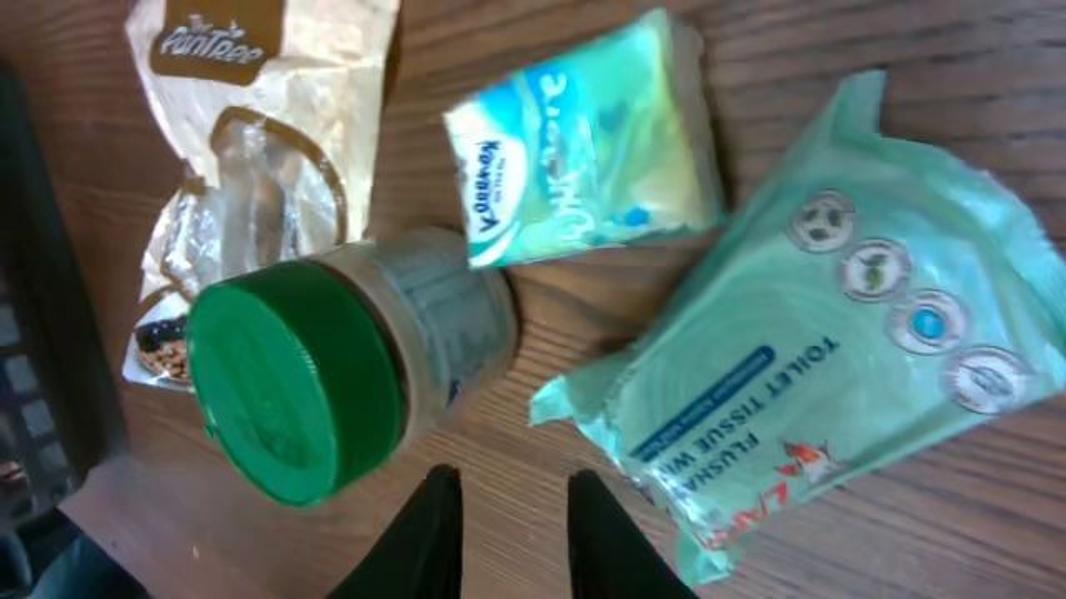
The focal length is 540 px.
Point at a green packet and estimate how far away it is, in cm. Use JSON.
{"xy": [856, 331], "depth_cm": 11.9}
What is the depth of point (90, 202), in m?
0.366
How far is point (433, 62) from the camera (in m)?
0.188
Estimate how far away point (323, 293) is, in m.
0.141
